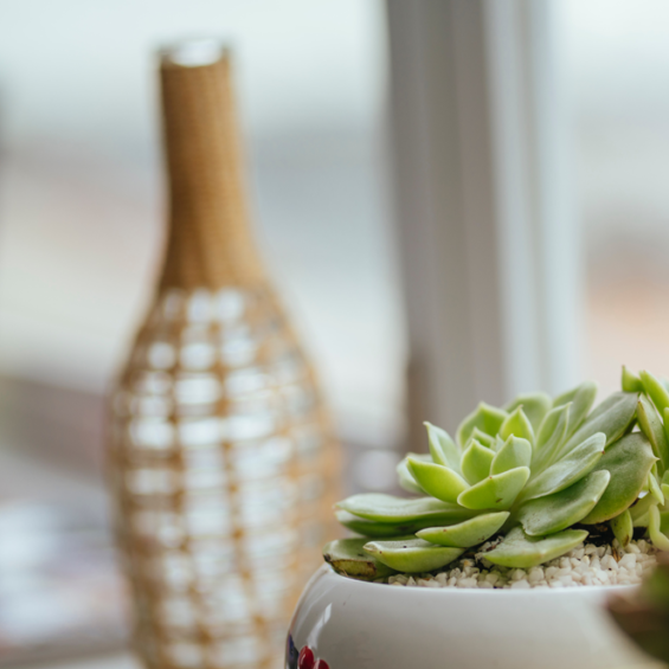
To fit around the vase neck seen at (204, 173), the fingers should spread 3 cm.
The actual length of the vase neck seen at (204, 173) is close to 9 cm.
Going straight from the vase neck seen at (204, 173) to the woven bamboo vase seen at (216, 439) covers 9 cm.
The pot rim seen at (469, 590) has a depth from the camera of 40 cm.
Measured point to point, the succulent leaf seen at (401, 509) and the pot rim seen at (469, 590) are 4 cm apart.
